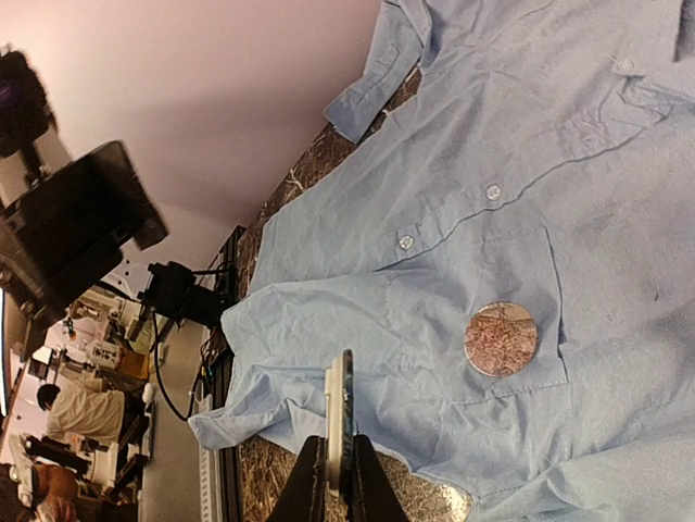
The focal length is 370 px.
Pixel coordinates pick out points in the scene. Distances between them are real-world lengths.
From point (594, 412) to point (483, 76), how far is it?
311mm

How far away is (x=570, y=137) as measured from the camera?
217mm

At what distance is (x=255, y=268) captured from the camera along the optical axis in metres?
0.582

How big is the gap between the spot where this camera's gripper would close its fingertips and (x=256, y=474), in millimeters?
344

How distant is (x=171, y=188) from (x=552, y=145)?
0.682 m

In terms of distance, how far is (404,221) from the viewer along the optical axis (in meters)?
0.324

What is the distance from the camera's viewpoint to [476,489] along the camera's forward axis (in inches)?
6.48

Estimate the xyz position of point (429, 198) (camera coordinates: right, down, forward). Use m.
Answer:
(0.080, -0.055, 0.315)

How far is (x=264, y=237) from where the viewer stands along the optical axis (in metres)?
0.598

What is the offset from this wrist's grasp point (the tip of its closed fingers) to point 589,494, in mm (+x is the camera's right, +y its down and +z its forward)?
(117, 57, 29)

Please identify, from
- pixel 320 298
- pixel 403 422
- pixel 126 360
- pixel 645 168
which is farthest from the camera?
pixel 126 360

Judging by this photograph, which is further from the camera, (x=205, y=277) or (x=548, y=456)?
(x=205, y=277)

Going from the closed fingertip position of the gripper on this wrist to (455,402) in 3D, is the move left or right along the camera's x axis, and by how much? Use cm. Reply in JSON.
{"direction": "right", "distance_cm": 6.9}

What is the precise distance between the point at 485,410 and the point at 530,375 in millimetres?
33

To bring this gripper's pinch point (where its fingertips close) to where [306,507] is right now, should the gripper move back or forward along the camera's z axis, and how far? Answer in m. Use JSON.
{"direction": "back", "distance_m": 0.033}

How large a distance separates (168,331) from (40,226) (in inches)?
33.29

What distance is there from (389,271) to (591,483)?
0.684ft

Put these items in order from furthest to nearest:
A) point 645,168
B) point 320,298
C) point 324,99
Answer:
point 324,99, point 320,298, point 645,168

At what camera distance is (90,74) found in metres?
0.506

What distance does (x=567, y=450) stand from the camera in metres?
0.152

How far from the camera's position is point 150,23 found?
1.567 feet

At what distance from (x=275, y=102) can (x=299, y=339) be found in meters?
0.439

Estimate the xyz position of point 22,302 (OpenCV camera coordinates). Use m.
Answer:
(-0.174, 0.023, 0.154)

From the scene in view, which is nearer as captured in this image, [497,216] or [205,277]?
[497,216]

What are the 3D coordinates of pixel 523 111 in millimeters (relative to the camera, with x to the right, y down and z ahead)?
(155, -125, 266)

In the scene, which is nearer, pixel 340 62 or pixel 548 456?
pixel 548 456

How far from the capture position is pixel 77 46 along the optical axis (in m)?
0.463
